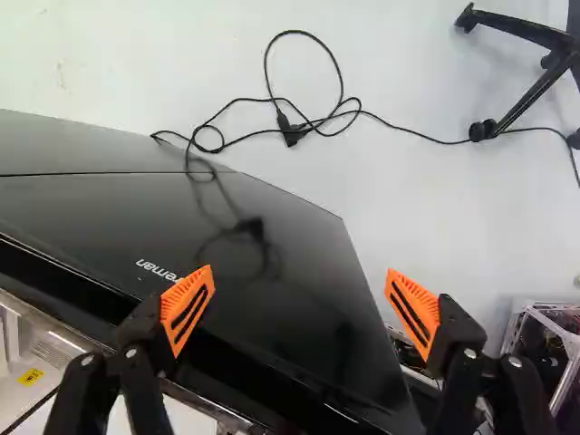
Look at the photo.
(1) the camera and the point at <141, 420> less than 0.2 m apart?
Solution: yes
(2) quick check: the point at <390, 26> or the point at <389, 304> closer to cam?
Solution: The point at <390, 26>.
(3) Next, the distance between the point at <279, 137> and the point at <389, 304>. (in m)
Solution: Around 0.872 m, point to point.
(4) Checking: how far is the point at <530, 286> from the point at <491, 93>, in m?
Solution: They're about 0.802 m apart.
